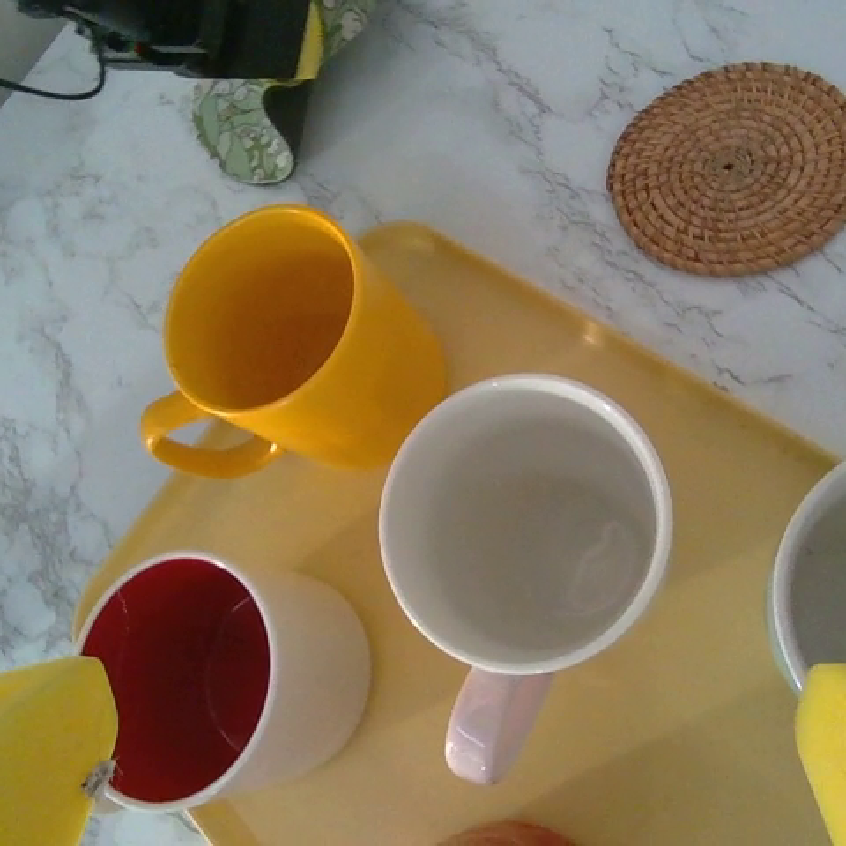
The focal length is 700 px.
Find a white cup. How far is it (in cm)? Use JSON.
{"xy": [526, 520], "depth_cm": 27.8}
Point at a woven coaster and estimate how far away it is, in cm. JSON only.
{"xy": [739, 168], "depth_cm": 30.3}
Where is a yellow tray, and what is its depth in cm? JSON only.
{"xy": [594, 328], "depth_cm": 29.7}
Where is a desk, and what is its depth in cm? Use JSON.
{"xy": [467, 106], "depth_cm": 36.7}
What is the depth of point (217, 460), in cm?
30.5
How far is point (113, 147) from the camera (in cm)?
45.5
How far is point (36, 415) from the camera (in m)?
0.41
